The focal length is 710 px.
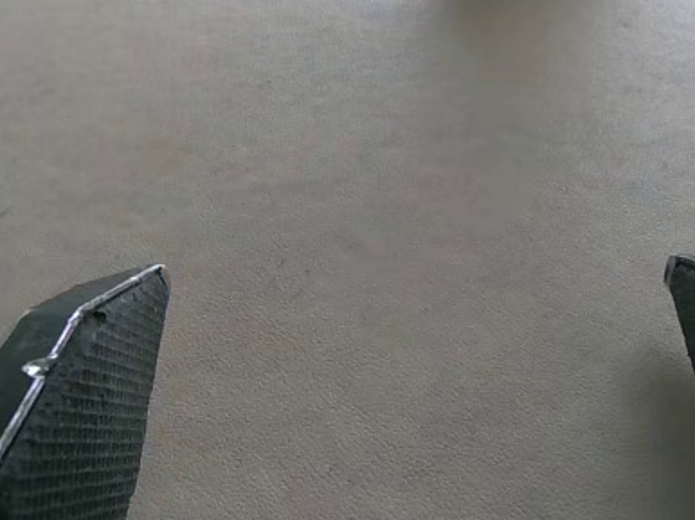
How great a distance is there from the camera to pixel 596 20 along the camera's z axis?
0.159 meters

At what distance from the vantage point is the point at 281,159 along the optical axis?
140 millimetres

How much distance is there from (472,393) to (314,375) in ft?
0.077

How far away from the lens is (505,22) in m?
0.164

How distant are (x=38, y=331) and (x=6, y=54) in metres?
0.136

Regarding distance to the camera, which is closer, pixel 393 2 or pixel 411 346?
pixel 411 346

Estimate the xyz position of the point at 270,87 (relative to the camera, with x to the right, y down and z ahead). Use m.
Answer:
(-0.017, -0.039, 0.157)

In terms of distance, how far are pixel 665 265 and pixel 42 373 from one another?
91mm

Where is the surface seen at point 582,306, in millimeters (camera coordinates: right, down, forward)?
(36, 7, 108)

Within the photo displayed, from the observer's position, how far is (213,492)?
98 mm

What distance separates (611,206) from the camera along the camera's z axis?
121 millimetres

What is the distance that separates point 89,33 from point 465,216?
0.121m

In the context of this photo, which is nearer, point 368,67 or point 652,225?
point 652,225

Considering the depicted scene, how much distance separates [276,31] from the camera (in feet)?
0.568

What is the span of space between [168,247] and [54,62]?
0.259 feet

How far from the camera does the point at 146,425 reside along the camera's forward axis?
0.343 ft

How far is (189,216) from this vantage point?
0.434 feet

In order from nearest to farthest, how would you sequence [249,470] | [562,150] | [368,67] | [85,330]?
[85,330], [249,470], [562,150], [368,67]

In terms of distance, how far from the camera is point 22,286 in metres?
0.126

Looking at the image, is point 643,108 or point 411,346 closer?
point 411,346

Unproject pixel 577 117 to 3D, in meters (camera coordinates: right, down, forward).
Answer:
(0.045, -0.028, 0.137)

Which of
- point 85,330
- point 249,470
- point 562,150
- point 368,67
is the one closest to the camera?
point 85,330
